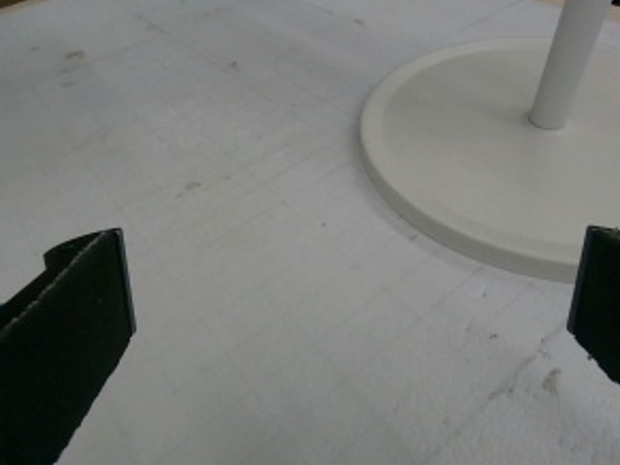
depth at pixel 235,109:
0.317 meters
larger camera distance pixel 442,195 or pixel 260,131:
pixel 260,131
depth to pixel 201,414:
0.171 meters
line length pixel 7,99 to pixel 201,414:
0.327 meters
estimated depth of pixel 22,335:
0.061 meters
pixel 139,33 depth estimate:
0.429 meters
pixel 7,99 observed depth:
0.360 meters
